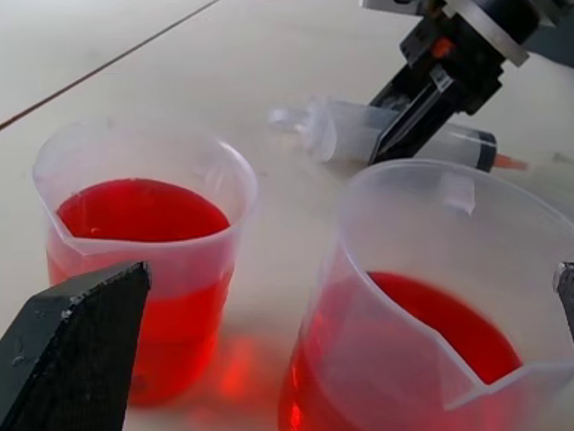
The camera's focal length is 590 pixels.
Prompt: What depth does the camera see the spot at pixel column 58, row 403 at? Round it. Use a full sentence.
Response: The spot at pixel column 58, row 403 appears at a camera distance of 7 cm.

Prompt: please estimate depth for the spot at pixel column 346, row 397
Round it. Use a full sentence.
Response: The spot at pixel column 346, row 397 is at a depth of 18 cm.

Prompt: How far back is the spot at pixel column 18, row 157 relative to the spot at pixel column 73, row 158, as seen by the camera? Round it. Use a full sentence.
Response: How much farther the spot at pixel column 18, row 157 is than the spot at pixel column 73, row 158 from the camera: 11 cm.

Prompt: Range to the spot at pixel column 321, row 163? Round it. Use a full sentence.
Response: The spot at pixel column 321, row 163 has a depth from the camera of 39 cm.

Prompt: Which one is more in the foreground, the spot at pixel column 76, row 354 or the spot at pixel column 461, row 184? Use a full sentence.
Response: The spot at pixel column 76, row 354 and the spot at pixel column 461, row 184 differ in depth, and the closer of them is the spot at pixel column 76, row 354.

